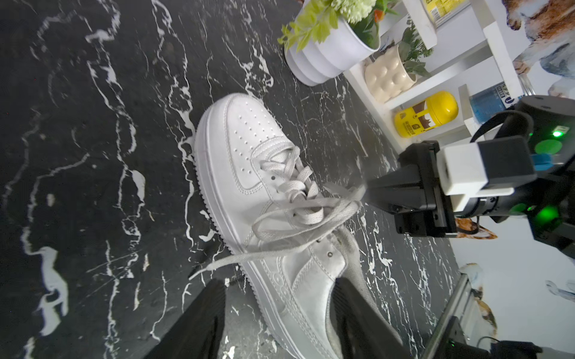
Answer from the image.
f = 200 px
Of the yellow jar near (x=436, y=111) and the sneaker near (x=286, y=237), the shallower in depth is the sneaker.
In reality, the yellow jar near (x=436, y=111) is 6.5 centimetres wide.
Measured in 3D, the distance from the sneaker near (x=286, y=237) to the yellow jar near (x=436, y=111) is 49.8 centimetres.
